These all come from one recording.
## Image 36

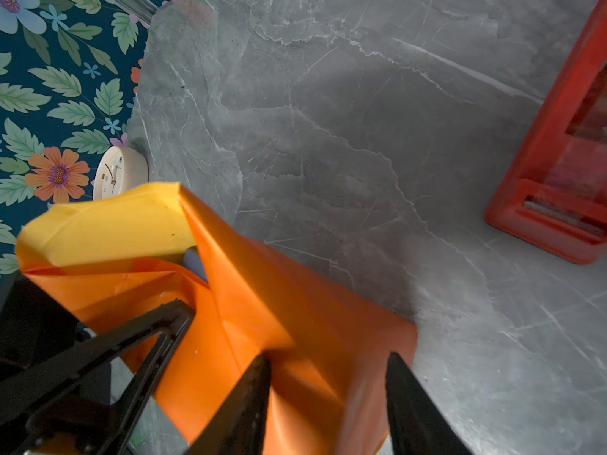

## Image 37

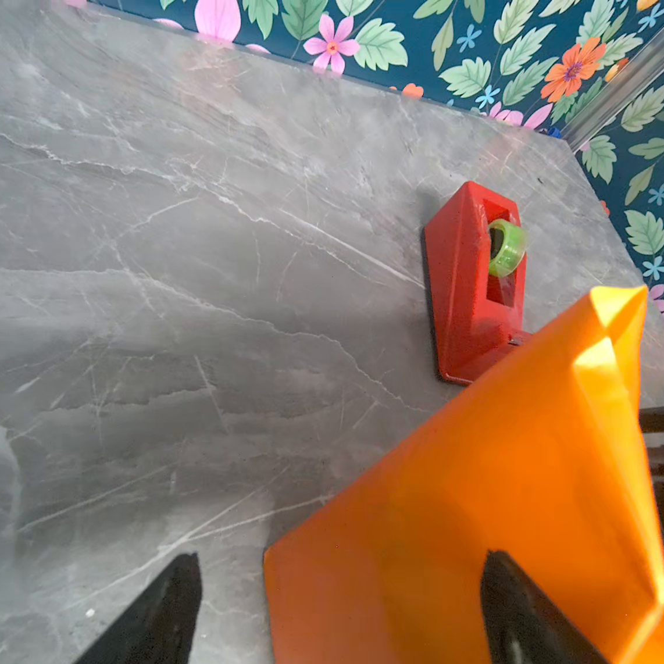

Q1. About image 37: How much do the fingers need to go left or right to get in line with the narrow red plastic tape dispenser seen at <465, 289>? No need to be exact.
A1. 9 centimetres to the right

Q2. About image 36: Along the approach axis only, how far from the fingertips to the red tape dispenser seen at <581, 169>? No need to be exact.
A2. around 6 centimetres

